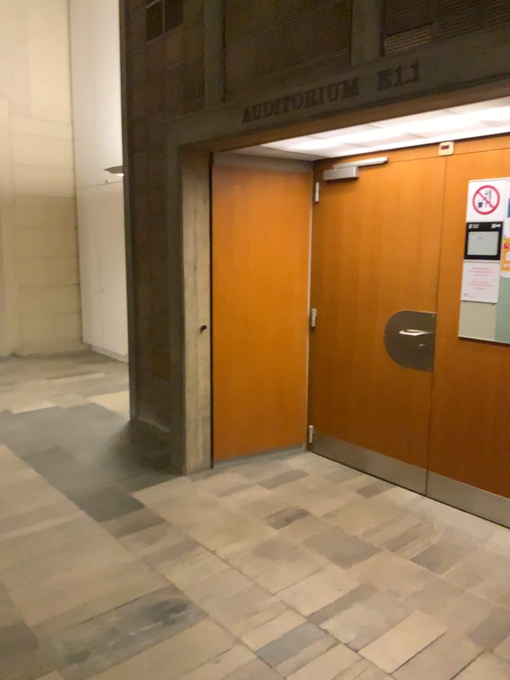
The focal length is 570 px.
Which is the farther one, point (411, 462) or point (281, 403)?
point (281, 403)

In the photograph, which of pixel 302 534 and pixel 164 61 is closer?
pixel 302 534

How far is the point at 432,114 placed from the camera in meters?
2.55

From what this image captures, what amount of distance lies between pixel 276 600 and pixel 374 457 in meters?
1.58

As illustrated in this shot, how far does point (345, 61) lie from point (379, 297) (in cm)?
145

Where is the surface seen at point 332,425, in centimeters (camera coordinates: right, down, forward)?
(56, 67, 408)

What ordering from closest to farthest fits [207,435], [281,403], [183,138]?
[183,138], [207,435], [281,403]

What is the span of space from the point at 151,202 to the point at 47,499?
228 cm

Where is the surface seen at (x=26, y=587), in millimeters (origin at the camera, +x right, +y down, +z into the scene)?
(-1002, 1122, 2496)

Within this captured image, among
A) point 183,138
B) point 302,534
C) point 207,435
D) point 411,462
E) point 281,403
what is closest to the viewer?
point 302,534

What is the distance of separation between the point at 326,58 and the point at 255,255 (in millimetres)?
1356

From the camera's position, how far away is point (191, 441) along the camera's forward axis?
3781 mm

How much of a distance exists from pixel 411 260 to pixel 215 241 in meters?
1.25

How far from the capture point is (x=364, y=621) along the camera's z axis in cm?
231

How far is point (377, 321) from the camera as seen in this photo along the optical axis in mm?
3674

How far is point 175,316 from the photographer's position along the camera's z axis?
3676 mm

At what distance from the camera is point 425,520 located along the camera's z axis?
10.3 ft

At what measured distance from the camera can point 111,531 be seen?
2.98 meters

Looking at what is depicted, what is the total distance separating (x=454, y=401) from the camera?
329cm

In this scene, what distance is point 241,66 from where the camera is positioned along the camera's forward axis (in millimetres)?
3387

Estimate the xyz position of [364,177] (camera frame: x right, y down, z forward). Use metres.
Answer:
(0.71, -1.00, 3.66)

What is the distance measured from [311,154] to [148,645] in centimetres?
286

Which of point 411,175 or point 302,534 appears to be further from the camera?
point 411,175
